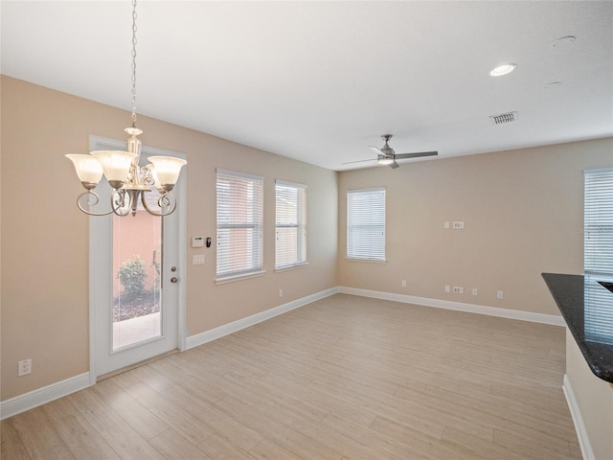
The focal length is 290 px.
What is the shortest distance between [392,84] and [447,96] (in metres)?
0.65

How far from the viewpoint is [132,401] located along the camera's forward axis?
2559mm

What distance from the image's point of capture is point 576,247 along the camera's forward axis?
14.0ft

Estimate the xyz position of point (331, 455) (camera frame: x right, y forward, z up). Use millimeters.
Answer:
(174, 1958, -1547)

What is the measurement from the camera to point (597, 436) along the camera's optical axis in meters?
1.66

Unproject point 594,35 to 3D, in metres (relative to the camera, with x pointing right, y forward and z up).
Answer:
(1.87, 1.86, 1.26)

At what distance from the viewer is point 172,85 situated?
255cm

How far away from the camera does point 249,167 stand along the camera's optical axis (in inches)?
177

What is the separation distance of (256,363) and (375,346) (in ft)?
5.09

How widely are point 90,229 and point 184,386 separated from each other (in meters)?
1.80

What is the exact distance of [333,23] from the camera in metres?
1.74

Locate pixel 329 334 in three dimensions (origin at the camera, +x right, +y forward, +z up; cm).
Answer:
(34, 412, -151)

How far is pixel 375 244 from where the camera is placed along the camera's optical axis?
20.4 feet

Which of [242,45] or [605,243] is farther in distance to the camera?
[605,243]

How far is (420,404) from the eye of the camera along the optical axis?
250 cm

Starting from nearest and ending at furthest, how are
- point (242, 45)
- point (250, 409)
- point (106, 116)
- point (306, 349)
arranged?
point (242, 45)
point (250, 409)
point (106, 116)
point (306, 349)

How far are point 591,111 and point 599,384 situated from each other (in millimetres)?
3001

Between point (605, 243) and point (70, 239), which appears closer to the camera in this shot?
point (70, 239)

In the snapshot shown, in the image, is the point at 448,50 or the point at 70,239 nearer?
the point at 448,50

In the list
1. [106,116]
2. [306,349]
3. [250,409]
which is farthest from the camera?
[306,349]

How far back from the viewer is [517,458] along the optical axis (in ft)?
6.28

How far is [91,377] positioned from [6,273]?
1237mm

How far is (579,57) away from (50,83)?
427 centimetres
